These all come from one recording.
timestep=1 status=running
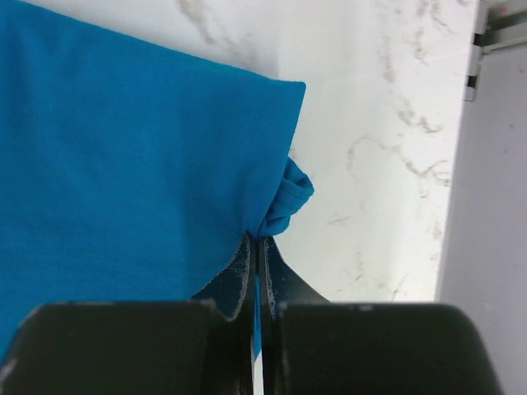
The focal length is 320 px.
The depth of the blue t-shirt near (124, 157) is 5 inches.
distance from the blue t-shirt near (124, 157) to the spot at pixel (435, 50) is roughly 8 inches
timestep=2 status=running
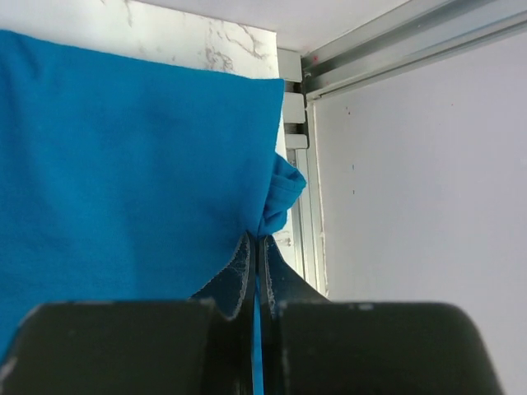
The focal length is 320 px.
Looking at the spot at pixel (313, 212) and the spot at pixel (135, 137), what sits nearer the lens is the spot at pixel (135, 137).
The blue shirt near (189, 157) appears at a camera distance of 6 inches.
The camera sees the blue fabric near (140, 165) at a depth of 6 inches.
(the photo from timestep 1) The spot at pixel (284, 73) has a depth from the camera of 7 inches.
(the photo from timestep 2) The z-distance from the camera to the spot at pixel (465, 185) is 7 inches.
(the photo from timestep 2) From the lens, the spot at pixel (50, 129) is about 5 inches away.
